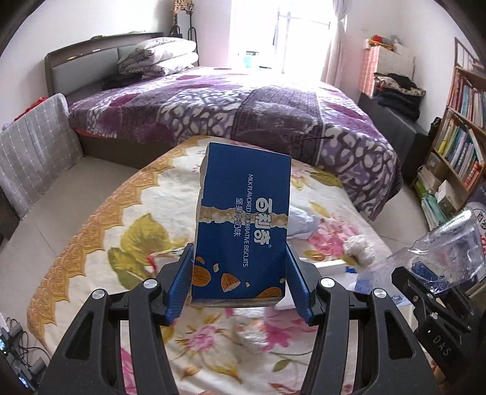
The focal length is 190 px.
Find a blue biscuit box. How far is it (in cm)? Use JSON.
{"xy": [243, 225], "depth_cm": 10.6}
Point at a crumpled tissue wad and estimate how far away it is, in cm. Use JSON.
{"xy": [358, 251], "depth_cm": 26.2}
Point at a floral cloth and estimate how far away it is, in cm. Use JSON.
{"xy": [91, 231], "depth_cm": 28.0}
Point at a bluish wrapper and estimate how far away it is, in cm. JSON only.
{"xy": [304, 223], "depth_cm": 28.2}
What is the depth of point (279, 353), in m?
0.177
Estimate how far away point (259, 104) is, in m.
0.539
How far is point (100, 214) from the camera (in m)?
0.311
